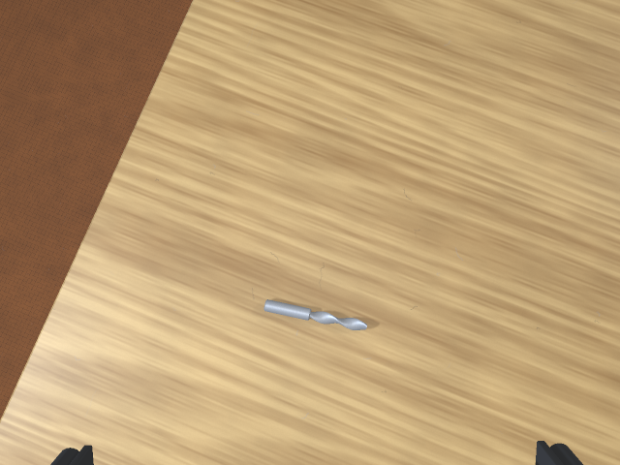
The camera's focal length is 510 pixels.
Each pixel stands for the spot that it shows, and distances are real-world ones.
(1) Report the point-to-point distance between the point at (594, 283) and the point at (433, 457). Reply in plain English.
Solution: About 17.8 cm, straight-line.
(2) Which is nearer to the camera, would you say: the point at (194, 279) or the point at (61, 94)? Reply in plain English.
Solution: Closer: the point at (194, 279)
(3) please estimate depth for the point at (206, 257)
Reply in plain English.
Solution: Maybe 39.6 cm.
